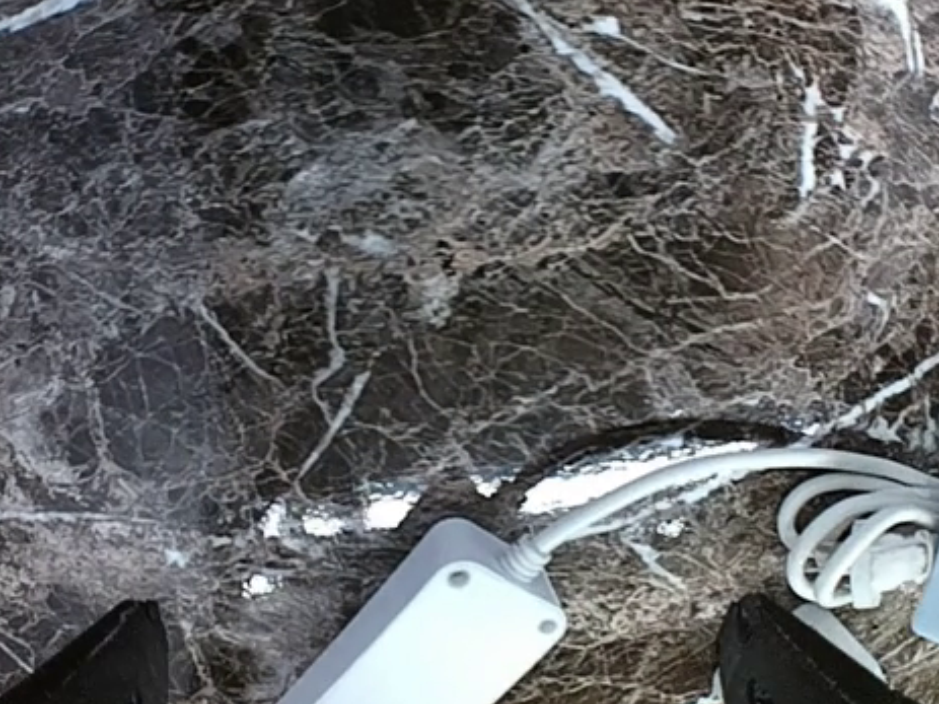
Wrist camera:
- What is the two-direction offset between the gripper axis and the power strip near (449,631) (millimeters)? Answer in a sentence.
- The alignment correction needed for the power strip near (449,631) in the gripper frame is 2 mm to the right and 96 mm down.
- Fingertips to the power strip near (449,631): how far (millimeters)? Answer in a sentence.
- The straight-line distance between the gripper tips and the power strip near (449,631) is 121 mm.
